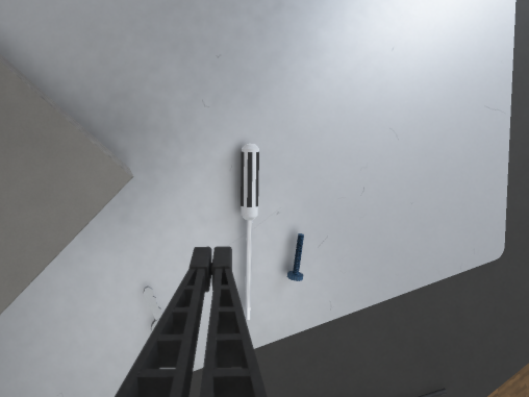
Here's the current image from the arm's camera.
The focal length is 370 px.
* **fingertip-to-bolt lateral offset:** 5.3 centimetres right.
* **required lateral move for the screwdriver:** Right.
* **the spot at (x=131, y=330) sideways correction:** 6.3 centimetres left.
* **jaw tip to the spot at (x=22, y=69) distance:** 15.6 centimetres.
* **Image up/down needed from the tool axis for the bolt:** Down.
* **the spot at (x=131, y=330) vertical offset from gripper line, end-effector frame:** 10.0 centimetres down.
